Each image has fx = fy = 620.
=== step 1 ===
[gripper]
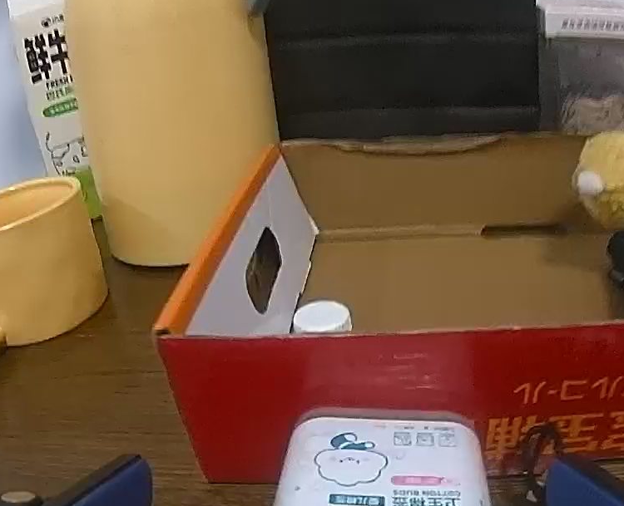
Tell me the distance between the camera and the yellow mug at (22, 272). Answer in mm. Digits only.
333
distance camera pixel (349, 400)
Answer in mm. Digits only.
200
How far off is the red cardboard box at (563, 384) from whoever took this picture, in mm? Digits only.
187
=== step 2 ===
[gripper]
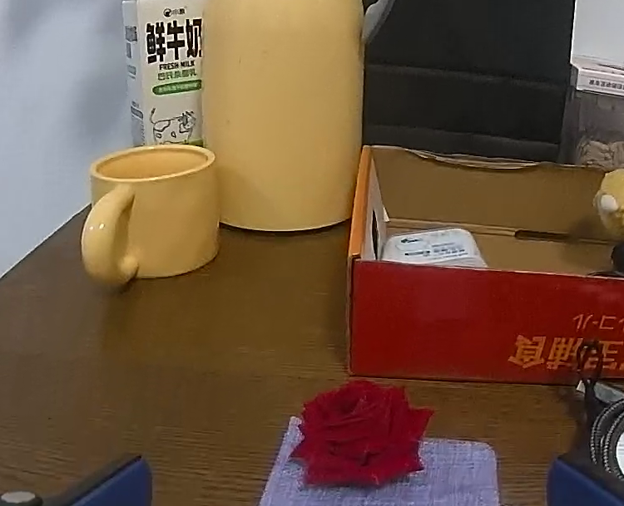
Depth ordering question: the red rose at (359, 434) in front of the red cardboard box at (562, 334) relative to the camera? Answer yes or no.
Yes.
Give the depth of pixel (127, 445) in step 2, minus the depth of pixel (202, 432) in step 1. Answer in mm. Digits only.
65
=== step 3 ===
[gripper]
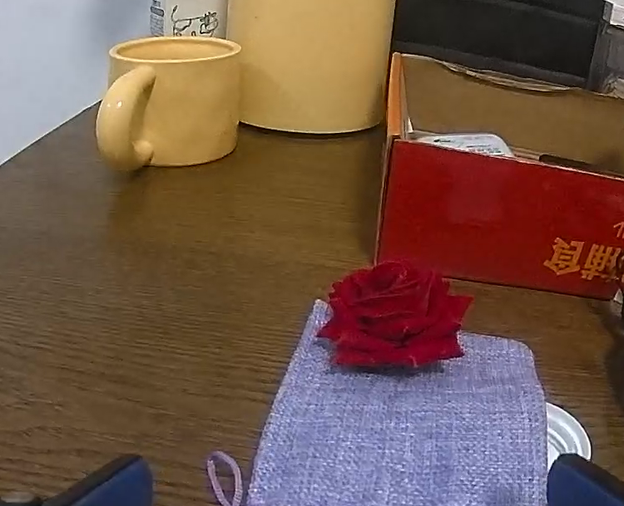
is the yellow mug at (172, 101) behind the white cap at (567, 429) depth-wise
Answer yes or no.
Yes.
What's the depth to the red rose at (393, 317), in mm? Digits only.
228
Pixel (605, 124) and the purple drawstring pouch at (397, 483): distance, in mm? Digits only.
413
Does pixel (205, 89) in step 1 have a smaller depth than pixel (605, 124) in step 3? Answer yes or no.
Yes.
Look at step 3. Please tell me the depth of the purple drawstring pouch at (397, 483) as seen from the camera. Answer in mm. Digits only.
180
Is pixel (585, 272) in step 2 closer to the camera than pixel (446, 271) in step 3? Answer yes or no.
No.
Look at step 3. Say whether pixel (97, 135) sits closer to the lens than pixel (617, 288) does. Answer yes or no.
No.
